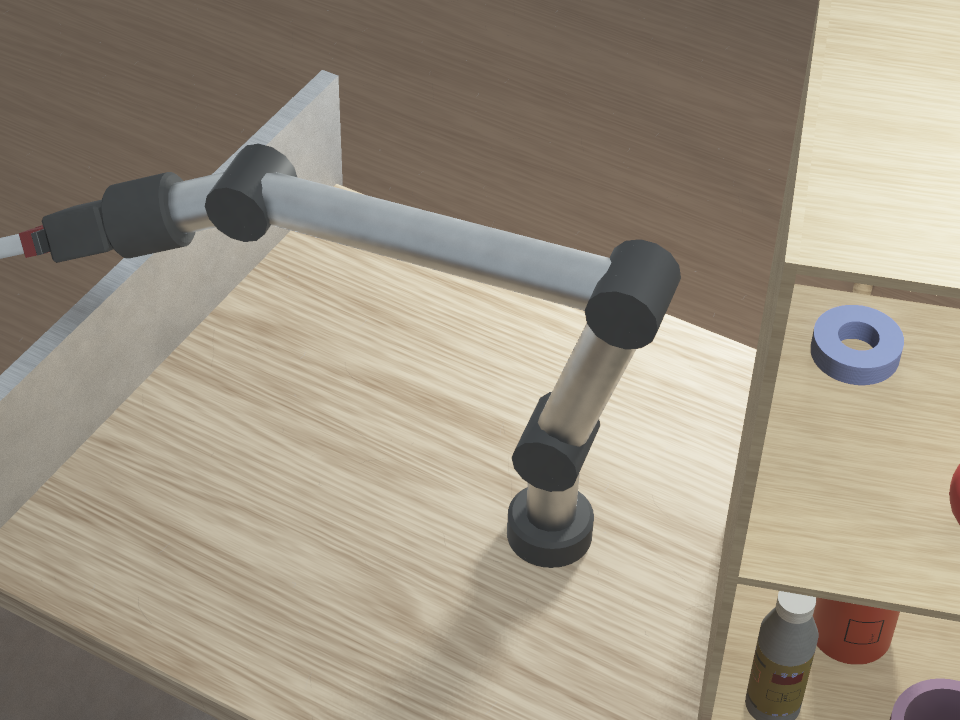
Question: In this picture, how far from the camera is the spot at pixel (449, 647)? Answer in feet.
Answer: The camera is separated from the spot at pixel (449, 647) by 5.4 ft.

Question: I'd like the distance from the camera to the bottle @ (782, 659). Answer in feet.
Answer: From the lens, the bottle @ (782, 659) is about 5.0 ft away.

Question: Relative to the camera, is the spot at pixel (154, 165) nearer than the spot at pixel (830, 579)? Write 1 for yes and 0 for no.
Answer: 0

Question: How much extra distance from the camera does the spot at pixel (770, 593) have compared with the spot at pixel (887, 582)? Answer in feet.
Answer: The camera's distance to the spot at pixel (770, 593) is greater than its distance to the spot at pixel (887, 582) by 1.2 ft.

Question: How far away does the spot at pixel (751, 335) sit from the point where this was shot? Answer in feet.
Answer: The depth at the spot at pixel (751, 335) is 9.3 ft.

